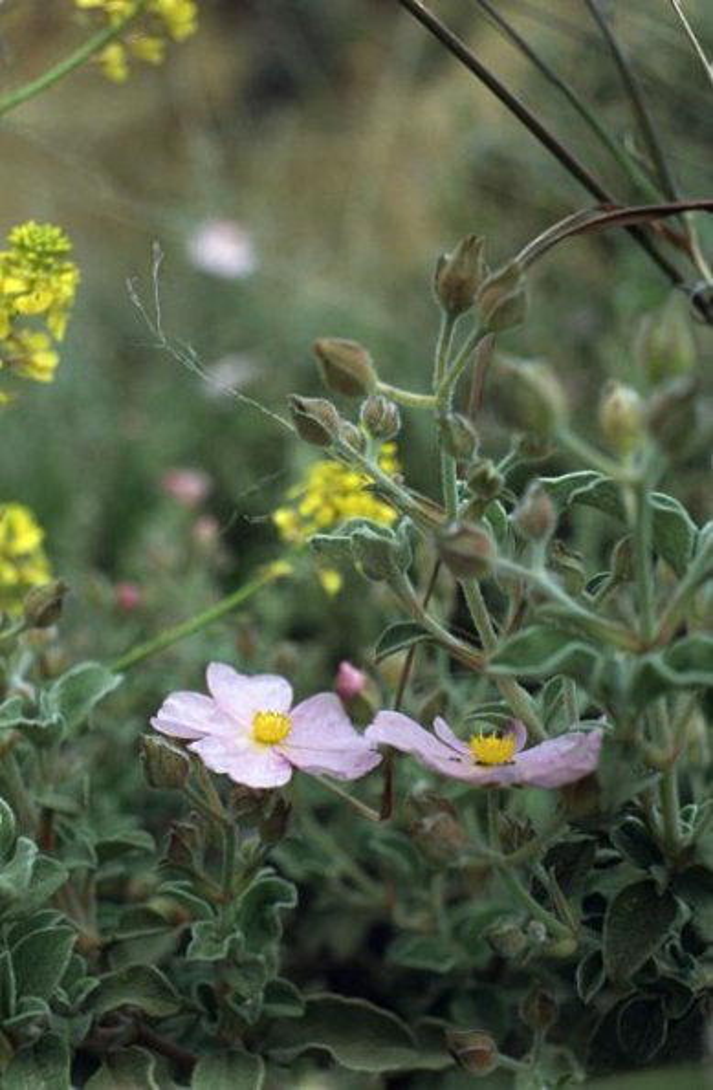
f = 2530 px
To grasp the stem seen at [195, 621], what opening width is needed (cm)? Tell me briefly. Width-wise, the stem seen at [195, 621] comes in at 0.3 cm.
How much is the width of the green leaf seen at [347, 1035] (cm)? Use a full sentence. A grasp on the green leaf seen at [347, 1035] requires a jaw opening of about 1.3 cm.
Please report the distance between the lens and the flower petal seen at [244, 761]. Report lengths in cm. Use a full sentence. The distance from the camera to the flower petal seen at [244, 761] is 46.1 cm.
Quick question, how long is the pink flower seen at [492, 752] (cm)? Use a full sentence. End to end, the pink flower seen at [492, 752] spans about 4.1 cm.
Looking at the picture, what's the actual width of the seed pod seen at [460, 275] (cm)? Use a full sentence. Edge to edge, the seed pod seen at [460, 275] spans 0.8 cm.
